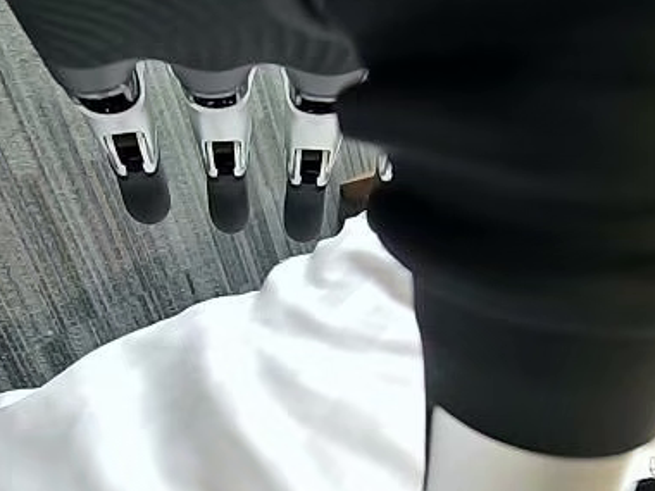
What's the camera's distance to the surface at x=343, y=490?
roughly 191mm
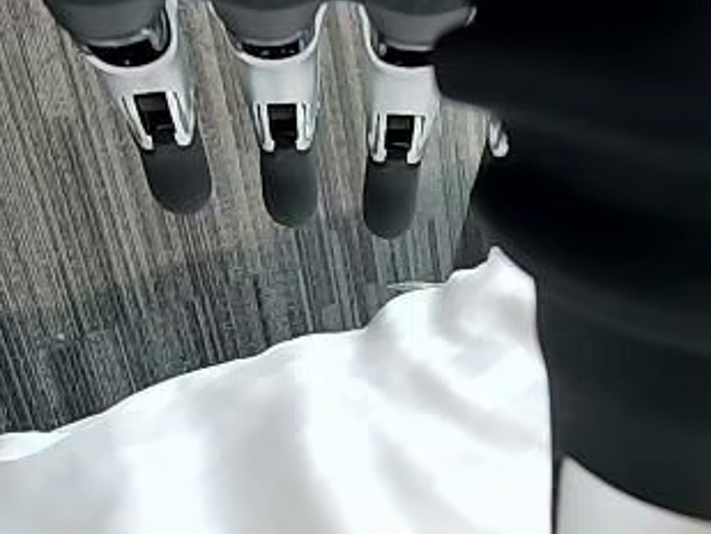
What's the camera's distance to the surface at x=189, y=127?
roughly 177mm
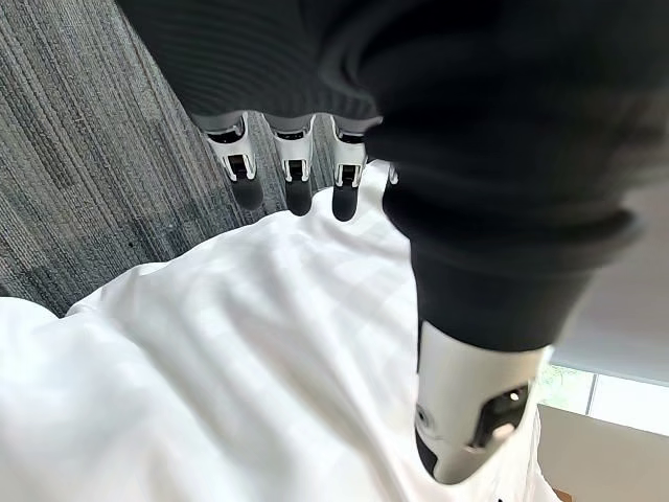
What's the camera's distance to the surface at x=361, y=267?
roughly 275mm
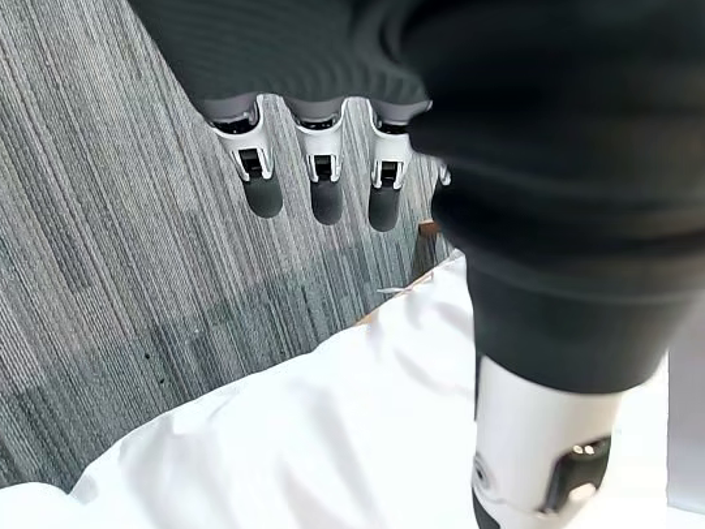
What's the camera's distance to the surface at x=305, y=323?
roughly 764mm
